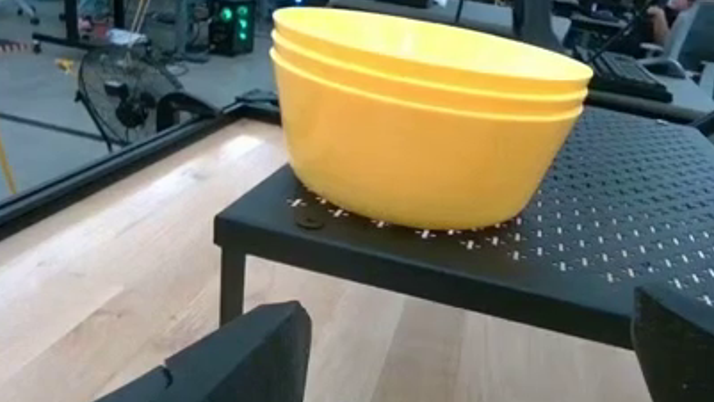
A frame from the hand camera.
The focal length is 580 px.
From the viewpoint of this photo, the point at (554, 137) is 20.3 cm away.
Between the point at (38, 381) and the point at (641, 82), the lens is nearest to the point at (38, 381).
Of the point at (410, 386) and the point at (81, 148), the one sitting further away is the point at (81, 148).
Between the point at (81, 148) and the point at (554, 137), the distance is 309.3 cm.
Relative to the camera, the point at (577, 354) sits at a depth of 40.4 cm.
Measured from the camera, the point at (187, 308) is 40.8 cm away.
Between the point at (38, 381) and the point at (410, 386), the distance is 21.0 cm.
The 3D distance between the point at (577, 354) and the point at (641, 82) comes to 82.0 cm.
